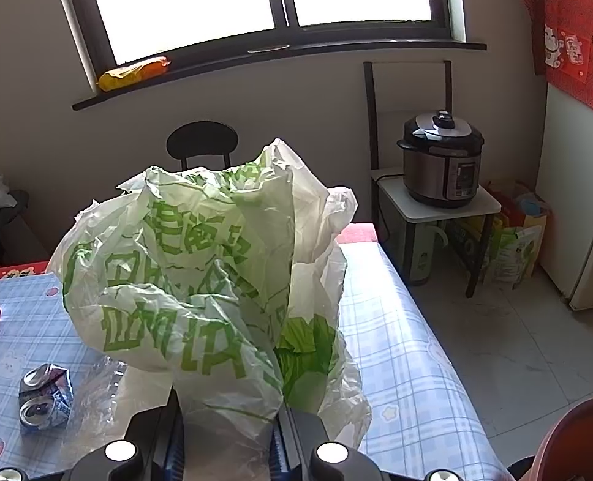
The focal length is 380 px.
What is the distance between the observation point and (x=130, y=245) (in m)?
0.099

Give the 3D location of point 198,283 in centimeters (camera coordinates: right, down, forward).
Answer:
(-2.6, 1.1, 9.8)

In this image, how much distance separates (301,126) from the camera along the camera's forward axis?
1345 millimetres

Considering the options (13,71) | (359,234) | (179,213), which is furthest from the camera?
(13,71)

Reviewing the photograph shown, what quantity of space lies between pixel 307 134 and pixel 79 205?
929 mm

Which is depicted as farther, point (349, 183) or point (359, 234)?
point (349, 183)

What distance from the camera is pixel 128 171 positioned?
1.302 m

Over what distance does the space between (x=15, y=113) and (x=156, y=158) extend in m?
0.601

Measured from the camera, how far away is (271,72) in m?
1.212

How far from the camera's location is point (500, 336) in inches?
49.08

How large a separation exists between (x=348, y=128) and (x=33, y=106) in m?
1.176

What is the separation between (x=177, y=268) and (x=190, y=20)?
140.2 centimetres

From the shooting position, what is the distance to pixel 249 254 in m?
0.103

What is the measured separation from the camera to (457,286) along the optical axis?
1.485 m

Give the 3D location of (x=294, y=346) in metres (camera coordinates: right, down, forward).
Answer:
(0.000, 0.031, 0.110)

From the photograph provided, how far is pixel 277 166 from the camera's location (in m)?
0.117

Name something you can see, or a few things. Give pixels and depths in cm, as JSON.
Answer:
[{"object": "table", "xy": [403, 355], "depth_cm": 37.4}]

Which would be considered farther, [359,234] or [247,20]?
[247,20]
